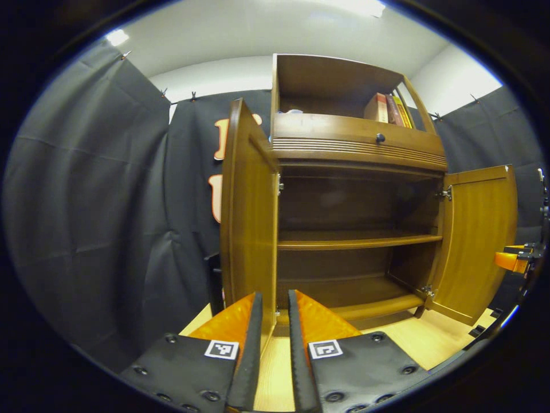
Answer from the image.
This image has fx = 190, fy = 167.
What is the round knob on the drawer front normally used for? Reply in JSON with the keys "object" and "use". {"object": "knob", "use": "pulling the drawer open"}
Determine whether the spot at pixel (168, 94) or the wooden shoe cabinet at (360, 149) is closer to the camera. Going with the wooden shoe cabinet at (360, 149).
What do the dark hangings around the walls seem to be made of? They seem to be made of fabric.
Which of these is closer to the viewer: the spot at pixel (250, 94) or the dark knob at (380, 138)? The dark knob at (380, 138).
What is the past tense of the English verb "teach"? The past tense of "teach" is "taught".
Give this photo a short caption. Gripper facing an open cabinet
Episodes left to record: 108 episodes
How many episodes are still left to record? There are 108 episodes left to record.
